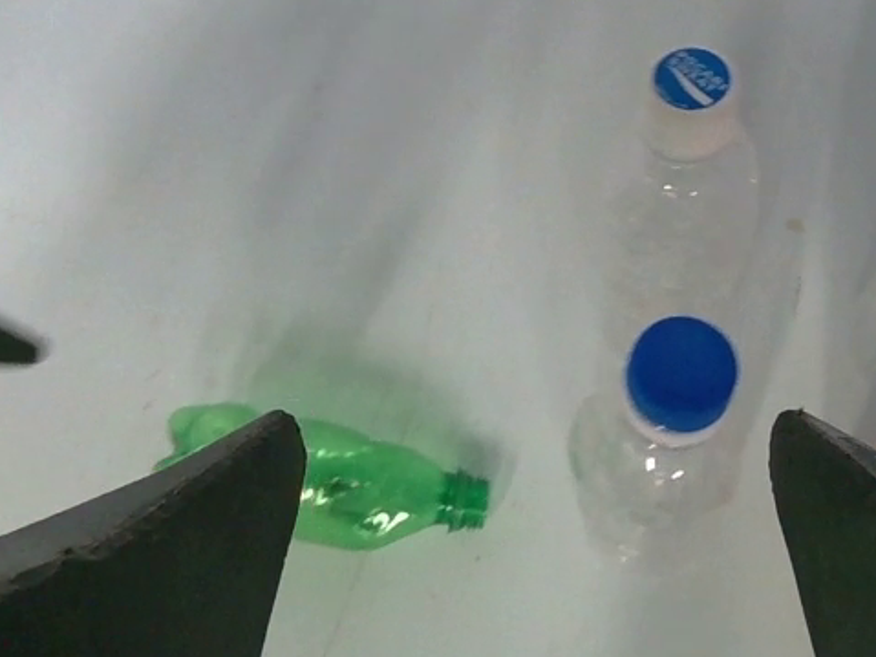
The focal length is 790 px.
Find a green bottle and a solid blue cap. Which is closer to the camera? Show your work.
Green bottle: at (383, 493), depth ≈ 37.6 cm
Solid blue cap: at (683, 368), depth ≈ 21.1 cm
Depths: 21.1 < 37.6
Answer: solid blue cap
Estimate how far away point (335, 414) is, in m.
0.434
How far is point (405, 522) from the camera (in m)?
0.381
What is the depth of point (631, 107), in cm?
50.5
